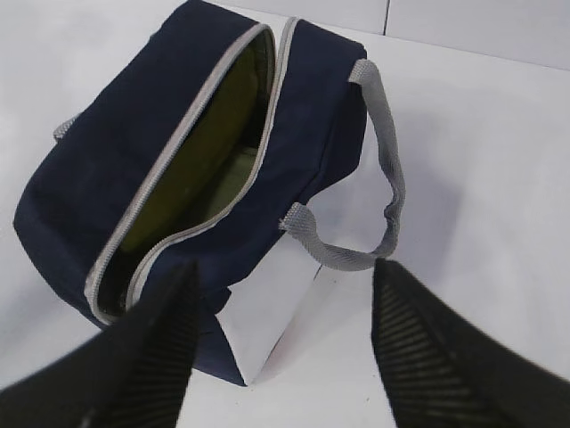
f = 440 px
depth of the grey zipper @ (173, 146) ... 25.5 centimeters
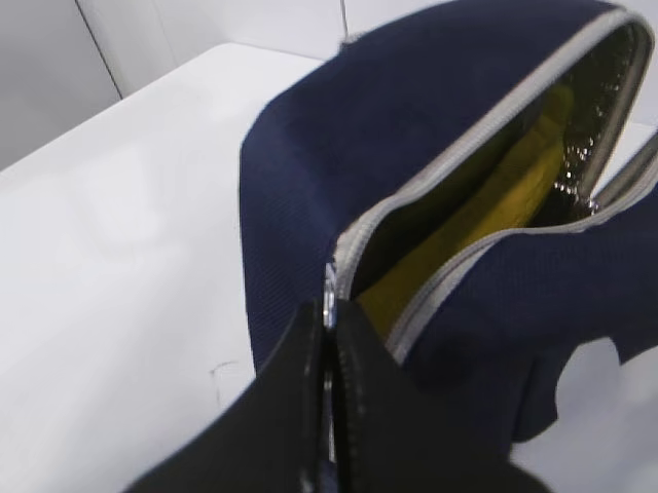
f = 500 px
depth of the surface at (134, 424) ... 32.5 centimeters
